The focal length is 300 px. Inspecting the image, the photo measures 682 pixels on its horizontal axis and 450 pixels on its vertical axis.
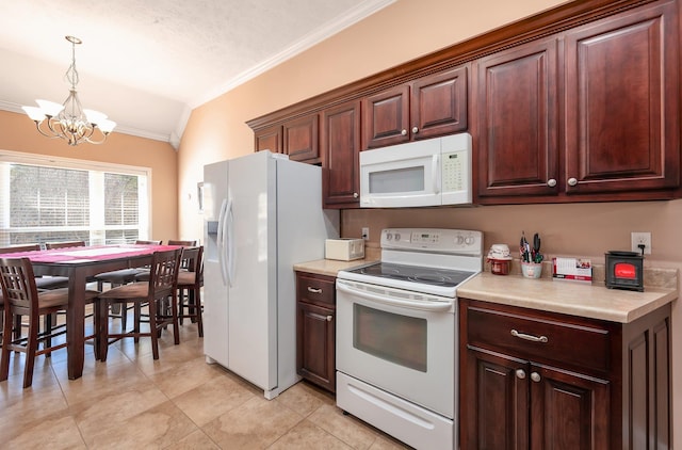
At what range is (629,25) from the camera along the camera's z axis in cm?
136

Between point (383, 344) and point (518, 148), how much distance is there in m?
1.35

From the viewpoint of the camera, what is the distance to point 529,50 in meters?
1.60

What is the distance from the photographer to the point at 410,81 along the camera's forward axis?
6.71ft

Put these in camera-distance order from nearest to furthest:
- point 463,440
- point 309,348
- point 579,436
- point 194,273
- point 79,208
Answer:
1. point 579,436
2. point 463,440
3. point 309,348
4. point 194,273
5. point 79,208

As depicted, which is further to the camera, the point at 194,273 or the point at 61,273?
the point at 194,273

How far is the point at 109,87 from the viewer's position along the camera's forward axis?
417 cm

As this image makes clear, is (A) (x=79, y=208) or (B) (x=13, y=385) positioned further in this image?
(A) (x=79, y=208)

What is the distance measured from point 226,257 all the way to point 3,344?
184cm

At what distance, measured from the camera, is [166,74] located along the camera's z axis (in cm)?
390

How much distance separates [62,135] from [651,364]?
514 cm

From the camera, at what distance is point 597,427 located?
1.17 m

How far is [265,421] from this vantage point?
1.92 metres

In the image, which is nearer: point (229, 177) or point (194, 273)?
point (229, 177)

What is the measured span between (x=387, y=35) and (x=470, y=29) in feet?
2.38

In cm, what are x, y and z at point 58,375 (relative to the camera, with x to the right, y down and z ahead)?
(-228, 121, 243)

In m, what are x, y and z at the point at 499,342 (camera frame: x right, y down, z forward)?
(0.74, 0.55, 1.41)

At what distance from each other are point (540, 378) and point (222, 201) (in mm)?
2321

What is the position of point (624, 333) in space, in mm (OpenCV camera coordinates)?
(1061, 404, 1129)

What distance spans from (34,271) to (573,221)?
3999 millimetres

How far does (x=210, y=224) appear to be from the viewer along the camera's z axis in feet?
8.32

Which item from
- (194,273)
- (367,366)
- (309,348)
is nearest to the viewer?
(367,366)

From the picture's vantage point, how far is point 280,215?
222 centimetres
